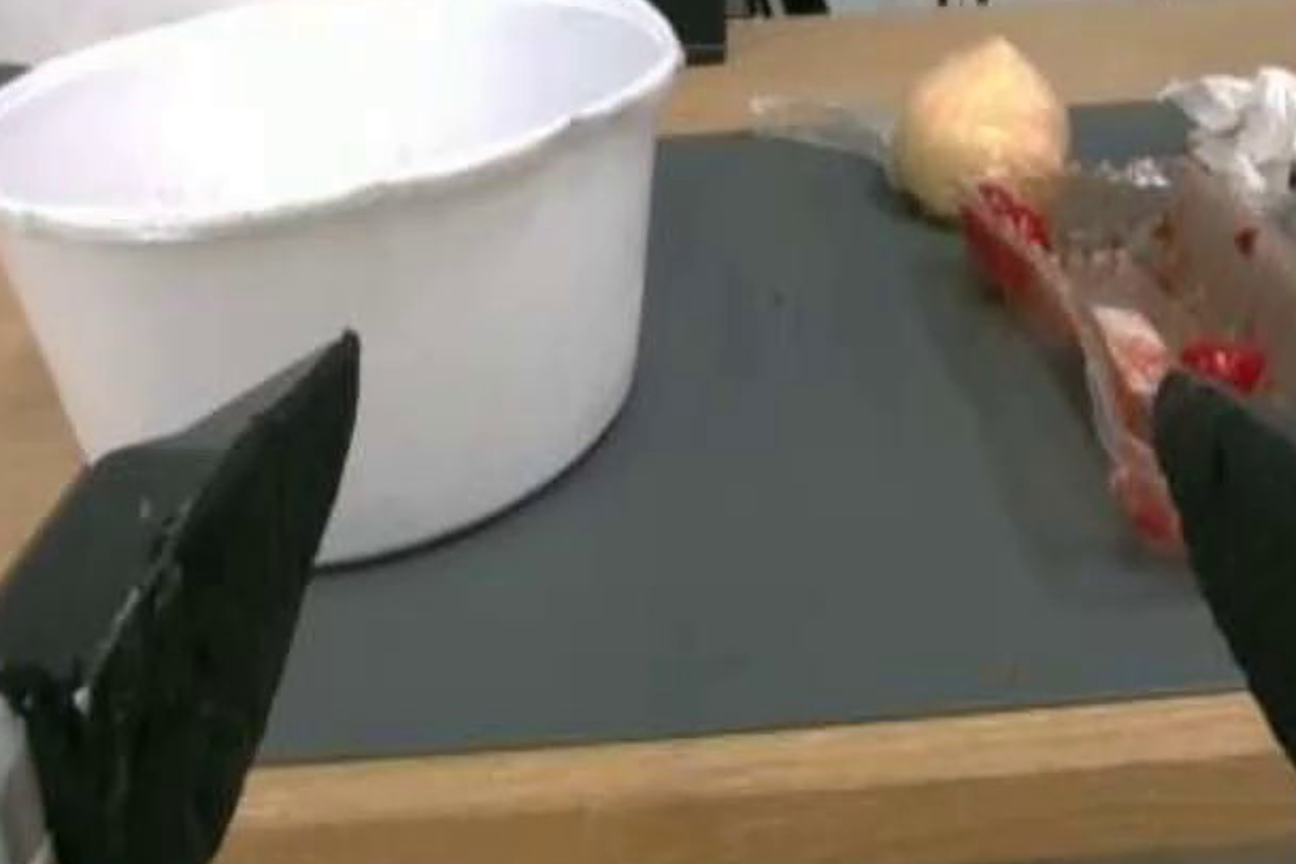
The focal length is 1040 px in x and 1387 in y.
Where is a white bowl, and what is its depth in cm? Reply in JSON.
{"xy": [258, 235], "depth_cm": 24.8}
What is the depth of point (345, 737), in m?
0.259
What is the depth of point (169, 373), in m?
0.268
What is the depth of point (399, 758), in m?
0.255
